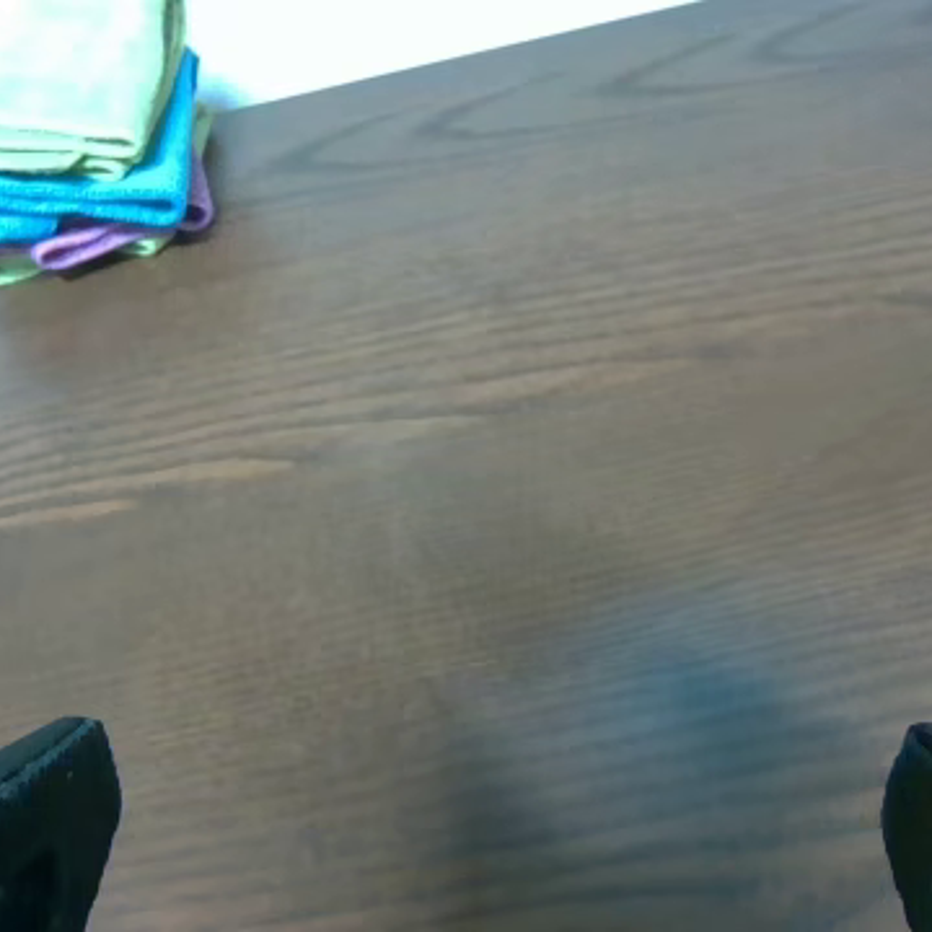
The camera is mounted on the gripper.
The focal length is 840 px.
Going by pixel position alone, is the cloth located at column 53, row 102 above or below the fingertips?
above

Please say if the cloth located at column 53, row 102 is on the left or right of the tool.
left

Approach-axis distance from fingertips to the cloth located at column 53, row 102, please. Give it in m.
around 0.34 m

